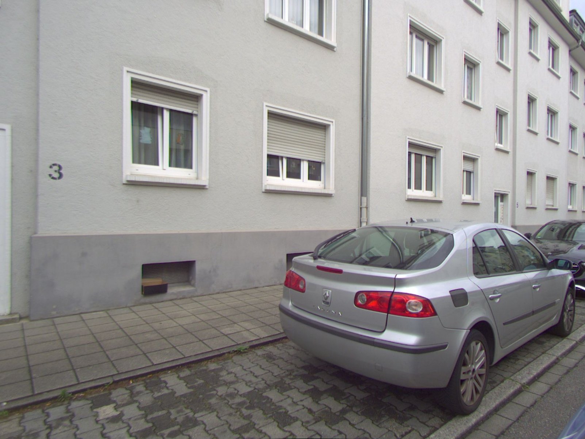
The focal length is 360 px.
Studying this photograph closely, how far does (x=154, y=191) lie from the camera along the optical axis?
18.5 ft

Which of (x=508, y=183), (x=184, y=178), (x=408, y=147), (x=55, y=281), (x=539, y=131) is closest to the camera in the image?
(x=55, y=281)

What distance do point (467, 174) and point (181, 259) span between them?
10.0 meters

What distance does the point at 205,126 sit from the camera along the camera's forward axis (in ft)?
20.1

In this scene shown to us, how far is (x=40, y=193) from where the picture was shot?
15.7ft

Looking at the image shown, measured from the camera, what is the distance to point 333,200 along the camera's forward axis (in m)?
7.93

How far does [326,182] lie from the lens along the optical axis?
801 cm

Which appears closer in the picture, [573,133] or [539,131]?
[539,131]

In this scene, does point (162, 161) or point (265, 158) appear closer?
point (162, 161)

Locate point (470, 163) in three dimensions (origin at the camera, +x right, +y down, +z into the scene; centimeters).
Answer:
(586, -178, 1167)

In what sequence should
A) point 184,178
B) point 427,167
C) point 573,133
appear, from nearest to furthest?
point 184,178
point 427,167
point 573,133

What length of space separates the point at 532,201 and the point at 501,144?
348 cm

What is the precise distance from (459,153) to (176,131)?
854cm

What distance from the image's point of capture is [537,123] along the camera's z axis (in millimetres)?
15153

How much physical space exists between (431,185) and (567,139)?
1248 centimetres

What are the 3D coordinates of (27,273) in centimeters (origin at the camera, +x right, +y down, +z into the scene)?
(-336, 66, 480)

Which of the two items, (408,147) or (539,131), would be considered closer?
(408,147)

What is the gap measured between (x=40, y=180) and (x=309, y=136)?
4.77 metres

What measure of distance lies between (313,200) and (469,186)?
7.20 meters

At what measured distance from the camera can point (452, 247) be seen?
2916 mm

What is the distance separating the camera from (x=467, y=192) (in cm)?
1183

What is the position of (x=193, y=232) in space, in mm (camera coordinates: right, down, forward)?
(-1578, 206, 5918)

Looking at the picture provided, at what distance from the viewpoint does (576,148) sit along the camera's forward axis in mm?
19264
